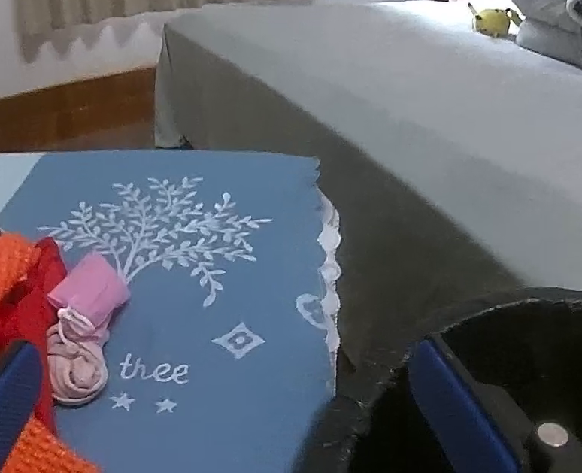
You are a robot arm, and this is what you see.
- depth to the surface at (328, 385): 278 mm.
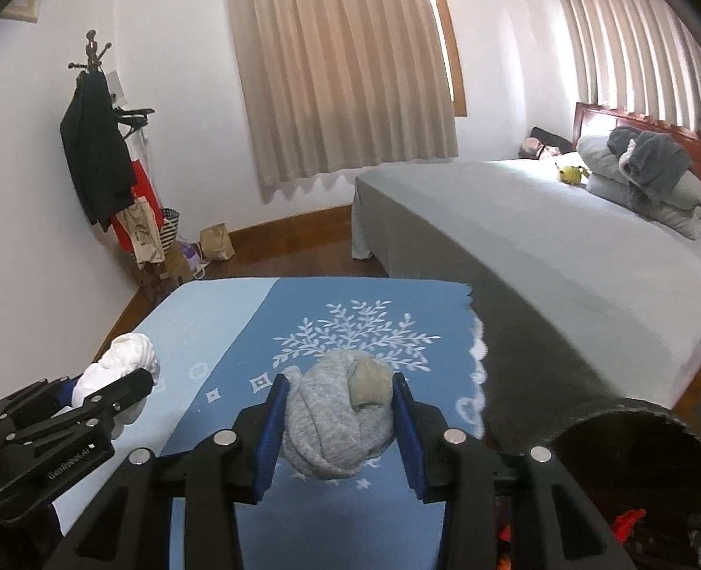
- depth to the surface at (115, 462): 219 mm.
